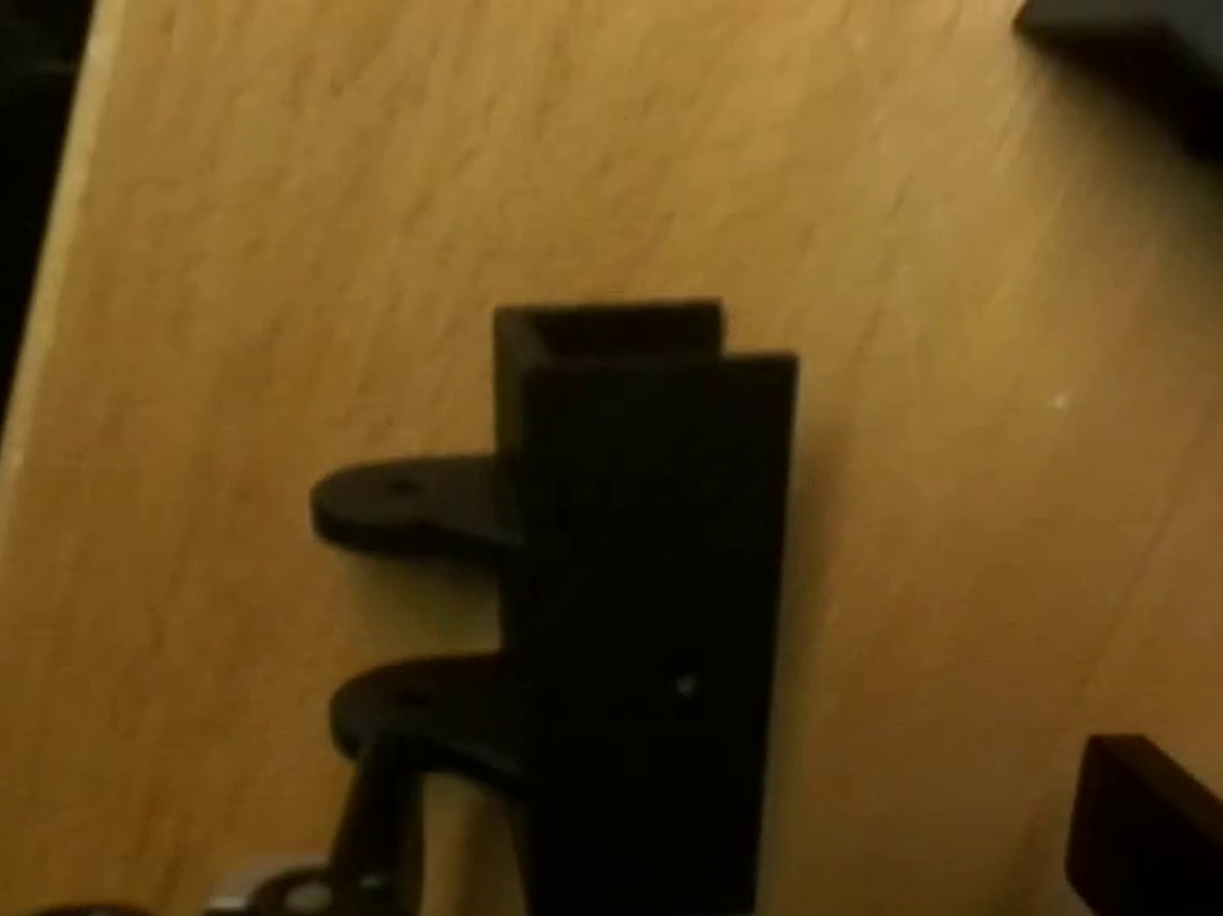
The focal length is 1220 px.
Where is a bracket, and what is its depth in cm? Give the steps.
Position in the image: (652, 632)
Endpoints: (521, 867), (564, 307)
Apparent size = sqrt((564 - 521)^2 + (867 - 307)^2) = 562 px
Real size ≈ 7.3 cm
Distance from the camera = focal length * real size / apparent size = 1220 * 7.3 / 562 = 15.8 cm
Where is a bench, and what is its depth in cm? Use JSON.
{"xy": [252, 333], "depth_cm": 16.3}
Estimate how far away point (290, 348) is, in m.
0.164
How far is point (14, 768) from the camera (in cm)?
18.5
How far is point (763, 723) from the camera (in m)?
0.156
